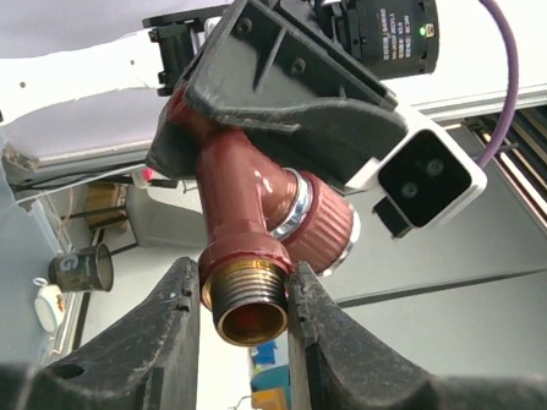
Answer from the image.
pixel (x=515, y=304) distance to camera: 2.922 m
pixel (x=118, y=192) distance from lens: 3.090 m
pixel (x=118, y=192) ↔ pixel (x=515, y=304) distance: 2.324 m
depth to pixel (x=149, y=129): 0.848 m
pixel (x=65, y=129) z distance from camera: 0.823 m
